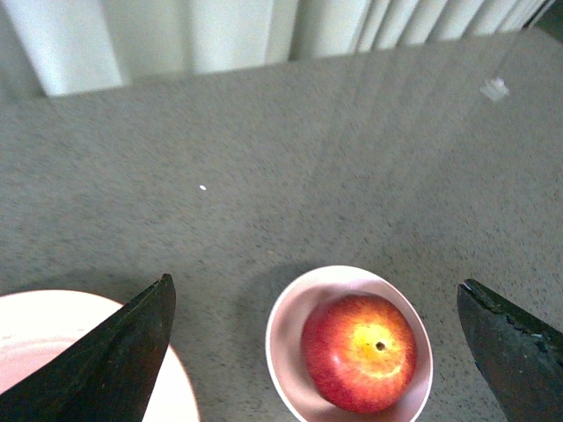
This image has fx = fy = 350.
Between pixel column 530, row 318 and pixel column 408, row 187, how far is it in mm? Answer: The Euclidean distance from pixel column 408, row 187 to pixel column 530, row 318 measures 338 mm.
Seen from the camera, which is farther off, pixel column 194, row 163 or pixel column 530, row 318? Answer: Of pixel column 194, row 163 and pixel column 530, row 318, the one with the larger depth is pixel column 194, row 163.
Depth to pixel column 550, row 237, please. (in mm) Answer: The scene depth at pixel column 550, row 237 is 390 mm.
